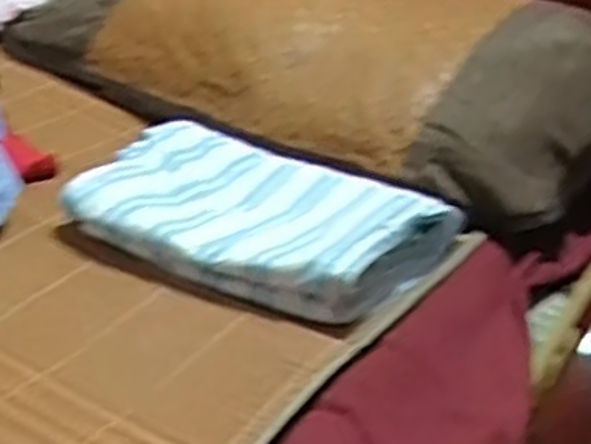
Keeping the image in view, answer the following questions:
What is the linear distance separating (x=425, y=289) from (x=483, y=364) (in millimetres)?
80

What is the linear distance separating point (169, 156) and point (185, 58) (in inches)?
6.19

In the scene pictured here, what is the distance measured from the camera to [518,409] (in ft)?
2.19

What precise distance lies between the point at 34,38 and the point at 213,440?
0.63 m

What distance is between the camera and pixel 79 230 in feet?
2.56

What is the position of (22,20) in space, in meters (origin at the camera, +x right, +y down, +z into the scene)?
(-0.304, -0.224, 1.099)

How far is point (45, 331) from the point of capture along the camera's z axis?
678mm

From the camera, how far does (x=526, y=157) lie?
0.84m

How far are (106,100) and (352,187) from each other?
311 mm

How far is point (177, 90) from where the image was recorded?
96.8cm

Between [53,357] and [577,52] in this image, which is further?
[577,52]

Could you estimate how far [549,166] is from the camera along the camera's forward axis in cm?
85.4

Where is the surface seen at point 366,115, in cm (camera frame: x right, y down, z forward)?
(6.2, -9.3, 86.9)

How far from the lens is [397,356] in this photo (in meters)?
0.68

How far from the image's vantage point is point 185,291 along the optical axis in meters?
0.73

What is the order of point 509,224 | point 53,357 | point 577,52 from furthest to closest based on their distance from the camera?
point 577,52
point 509,224
point 53,357

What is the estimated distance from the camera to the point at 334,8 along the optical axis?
1004mm

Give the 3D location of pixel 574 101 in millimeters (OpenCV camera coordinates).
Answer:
(247, -106, 882)

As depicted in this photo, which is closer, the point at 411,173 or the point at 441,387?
the point at 441,387

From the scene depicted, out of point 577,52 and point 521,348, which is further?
point 577,52

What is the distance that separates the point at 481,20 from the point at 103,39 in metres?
0.39

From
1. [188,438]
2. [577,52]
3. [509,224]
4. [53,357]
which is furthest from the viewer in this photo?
[577,52]

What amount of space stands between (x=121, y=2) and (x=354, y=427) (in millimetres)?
604
